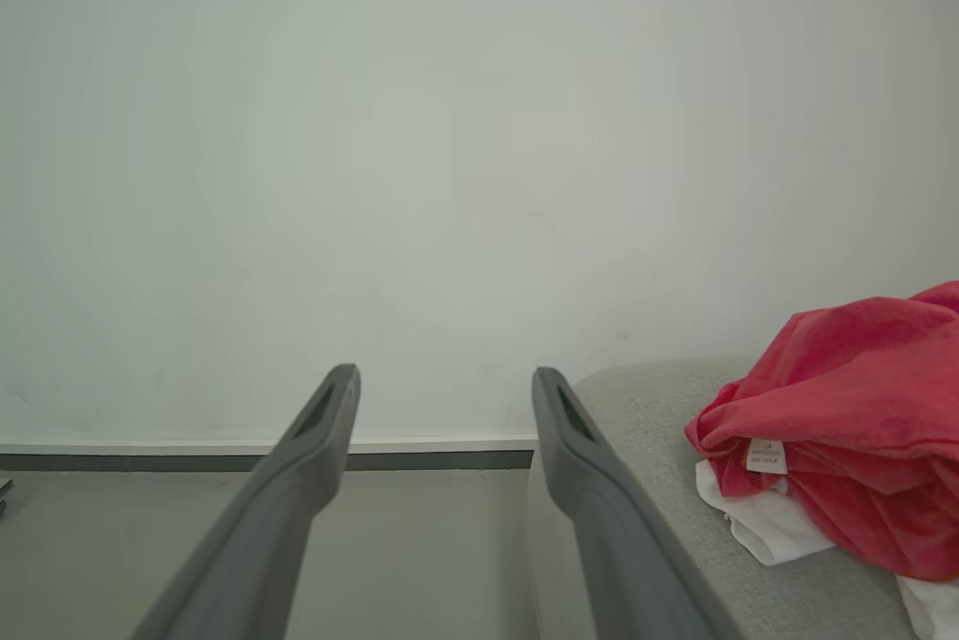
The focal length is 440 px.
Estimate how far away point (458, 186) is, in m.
0.570
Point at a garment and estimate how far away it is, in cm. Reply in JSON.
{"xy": [886, 382], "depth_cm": 18.0}
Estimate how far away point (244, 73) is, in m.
0.517
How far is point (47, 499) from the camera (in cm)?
74.7
